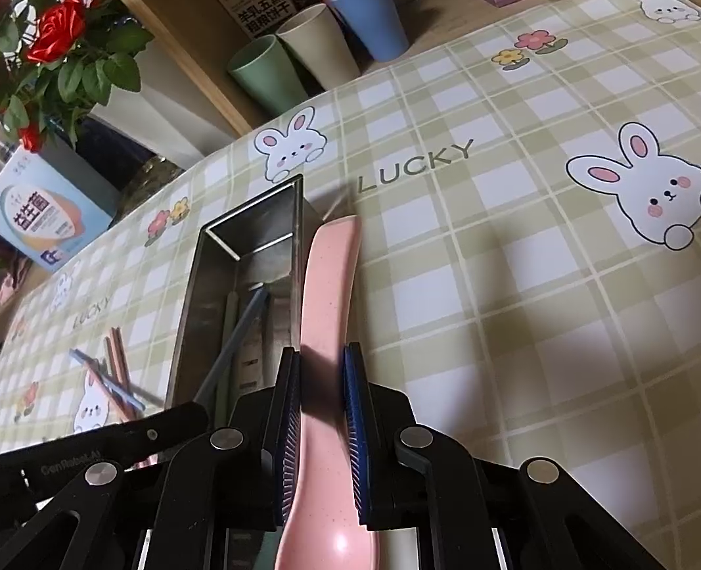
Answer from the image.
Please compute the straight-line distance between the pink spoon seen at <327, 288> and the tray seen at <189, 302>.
163 mm
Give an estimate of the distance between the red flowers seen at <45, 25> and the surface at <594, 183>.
485 mm
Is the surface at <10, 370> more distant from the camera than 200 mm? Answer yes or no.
yes
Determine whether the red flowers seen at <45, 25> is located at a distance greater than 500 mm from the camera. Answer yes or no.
no
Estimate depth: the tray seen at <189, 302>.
256 mm
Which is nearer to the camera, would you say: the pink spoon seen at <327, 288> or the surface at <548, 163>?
the pink spoon seen at <327, 288>
